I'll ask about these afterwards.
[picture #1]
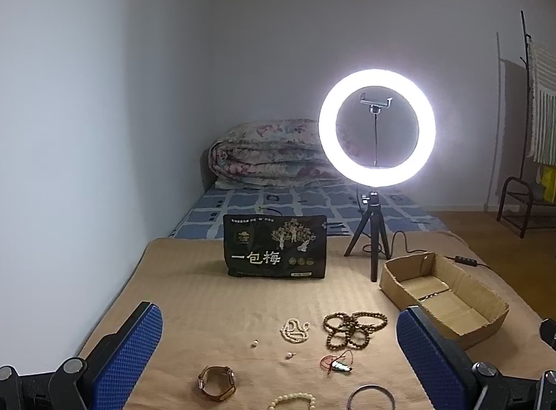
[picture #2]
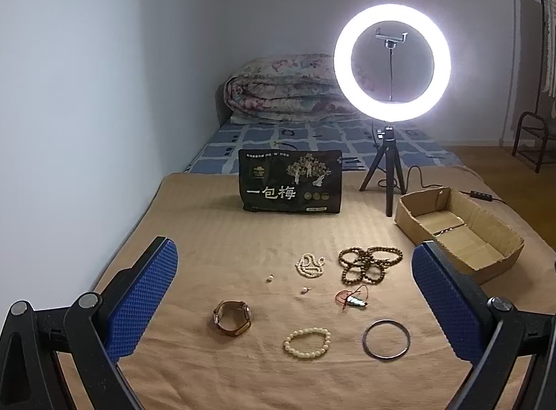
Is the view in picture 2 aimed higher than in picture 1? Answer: No
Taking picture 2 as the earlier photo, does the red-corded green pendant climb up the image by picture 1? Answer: No
